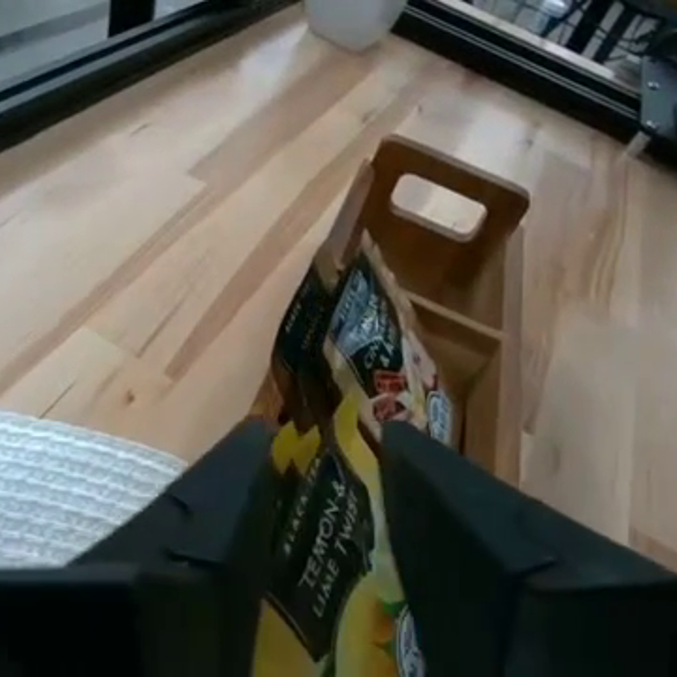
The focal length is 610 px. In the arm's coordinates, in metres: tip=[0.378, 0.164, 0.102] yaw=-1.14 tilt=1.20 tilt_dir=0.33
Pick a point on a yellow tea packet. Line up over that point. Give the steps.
Yellow tea packet: at (326, 518)
Going straight down, the gripper lands at: (298, 529)
Offset right in the picture ≈ 0.007 m
Offset up in the picture ≈ 0.003 m
Picture right, in the arm's axes = (cos(yaw), sin(yaw)) = (cos(-1.14), sin(-1.14)) = (0.418, -0.909)
Picture up, in the arm's axes = (-sin(yaw), cos(yaw)) = (0.909, 0.418)
Move = offset right × picture right + offset up × picture up = 0.007 × (0.418, -0.909) + 0.003 × (0.909, 0.418) = (0.006, -0.005) m
Goal = tip + move = (0.378, 0.164) + (0.006, -0.005) = (0.384, 0.159) m
Length of the move = √(0.006² + (-0.005)²) = 0.008 m
Already lined up (within 0.02 m)? 0.008 < 0.02, so yes
